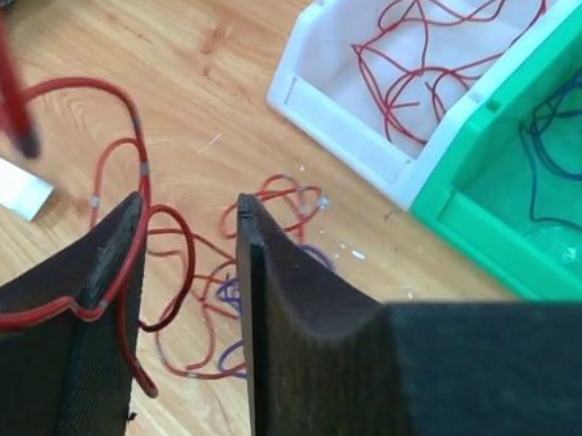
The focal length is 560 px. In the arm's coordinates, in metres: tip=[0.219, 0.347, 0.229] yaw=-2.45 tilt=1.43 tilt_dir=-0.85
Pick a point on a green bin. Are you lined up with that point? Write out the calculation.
Green bin: pixel (518, 258)
Going straight down, the gripper lands at: (287, 363)
Offset right in the image ≈ 0.128 m
Offset up in the image ≈ 0.038 m
Image right, in the arm's axes = (cos(yaw), sin(yaw)) = (cos(-2.45), sin(-2.45)) = (-0.770, -0.638)
Image up, in the arm's axes = (-sin(yaw), cos(yaw)) = (0.638, -0.770)
Move = offset right × image right + offset up × image up = 0.128 × (-0.770, -0.638) + 0.038 × (0.638, -0.770) = (-0.074, -0.111) m
Goal = tip + move = (0.219, 0.347) + (-0.074, -0.111) = (0.145, 0.236) m
Length of the move = √((-0.074)² + (-0.111)²) = 0.133 m
Lined up (within 0.02 m)? 0.133 ≥ 0.02, so no
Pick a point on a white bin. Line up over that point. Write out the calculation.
White bin: pixel (339, 123)
Going straight down, the gripper lands at: (287, 363)
Offset right in the image ≈ 0.047 m
Offset up in the image ≈ 0.132 m
Image right, in the arm's axes = (cos(yaw), sin(yaw)) = (cos(-2.45), sin(-2.45)) = (-0.770, -0.638)
Image up, in the arm's axes = (-sin(yaw), cos(yaw)) = (0.638, -0.770)
Move = offset right × image right + offset up × image up = 0.047 × (-0.770, -0.638) + 0.132 × (0.638, -0.770) = (0.048, -0.132) m
Goal = tip + move = (0.219, 0.347) + (0.048, -0.132) = (0.267, 0.215) m
Length of the move = √(0.048² + (-0.132)²) = 0.140 m
Lined up to begin with (within 0.02 m)? 0.140 ≥ 0.02, so no
